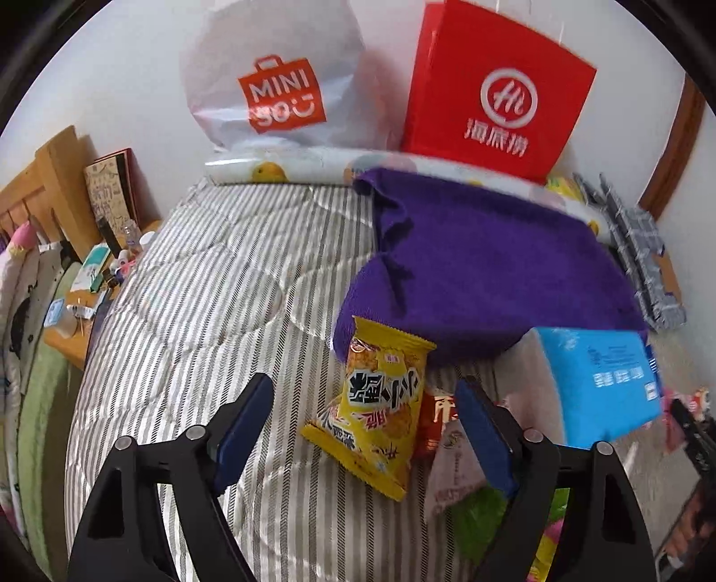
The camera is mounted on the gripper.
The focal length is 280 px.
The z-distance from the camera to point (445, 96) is 25.9 cm.
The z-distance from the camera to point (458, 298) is 22.3 cm.
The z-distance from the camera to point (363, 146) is 29.8 cm.
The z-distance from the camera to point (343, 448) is 12.9 cm.
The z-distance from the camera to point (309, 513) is 11.9 cm.
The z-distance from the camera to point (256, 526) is 10.9 cm.
